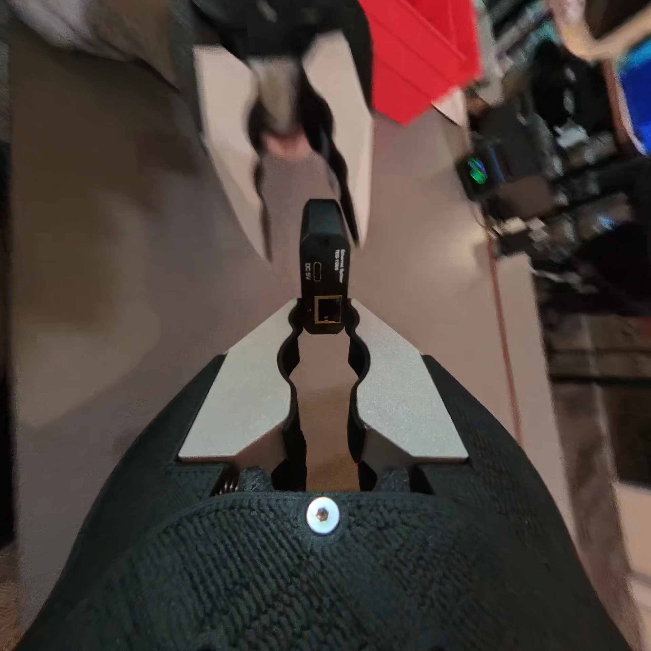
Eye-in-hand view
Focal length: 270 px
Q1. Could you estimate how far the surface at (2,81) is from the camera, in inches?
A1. It's about 28.0 inches away.

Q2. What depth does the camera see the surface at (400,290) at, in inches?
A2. It's 13.6 inches away.

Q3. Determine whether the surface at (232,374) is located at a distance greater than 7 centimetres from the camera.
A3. Yes.

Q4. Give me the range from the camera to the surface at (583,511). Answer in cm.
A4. Looks like 236.6 centimetres.

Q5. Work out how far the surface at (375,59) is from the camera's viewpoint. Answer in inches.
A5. Approximately 11.4 inches.

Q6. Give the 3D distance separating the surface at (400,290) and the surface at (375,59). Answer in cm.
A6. Somewhere around 24.8 centimetres.

